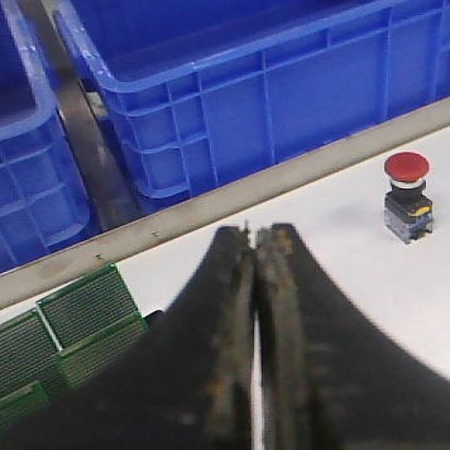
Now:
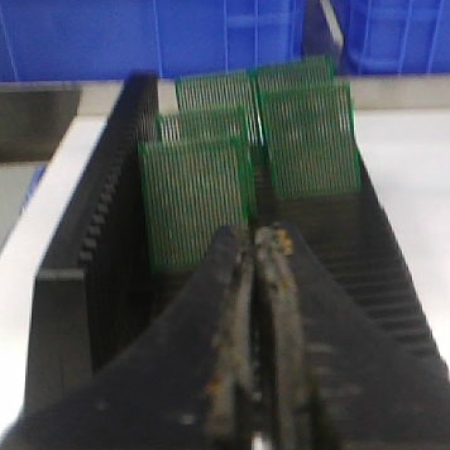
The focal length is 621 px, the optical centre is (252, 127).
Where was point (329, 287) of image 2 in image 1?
on the gripper
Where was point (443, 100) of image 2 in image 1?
[237, 199]
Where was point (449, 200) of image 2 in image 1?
hidden
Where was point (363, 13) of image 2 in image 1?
[135, 151]
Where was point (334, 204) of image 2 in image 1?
hidden
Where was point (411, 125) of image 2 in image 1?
hidden
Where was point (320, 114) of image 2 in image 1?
[115, 343]
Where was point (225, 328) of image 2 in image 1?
on the gripper
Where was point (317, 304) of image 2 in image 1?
on the gripper
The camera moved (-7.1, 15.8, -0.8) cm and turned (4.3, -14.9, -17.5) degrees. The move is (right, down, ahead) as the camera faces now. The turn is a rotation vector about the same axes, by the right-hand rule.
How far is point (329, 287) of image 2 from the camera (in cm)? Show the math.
In image 1: it moves with the camera, so can't triangulate
Estimated depth ~ 8.8 cm
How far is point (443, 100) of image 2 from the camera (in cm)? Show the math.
In image 1: (237, 199)
Lens distortion: small
Corrected for the turn = (237, 199) rotated by (-4.3, 14.9, 17.5) degrees = (370, 265)
Disparity in y = 265 - 100 = 165 px
Pixels from centre = 265 - 127 = 138 px
Depth = (focal length * move down - pixels from centre * move ahead) / disparity = (621 * 15.8 - 138 * (-0.8)) / 165 = (9811.8 - (-110.4)) / 165 = 9922.2 / 165 = 60.1 cm
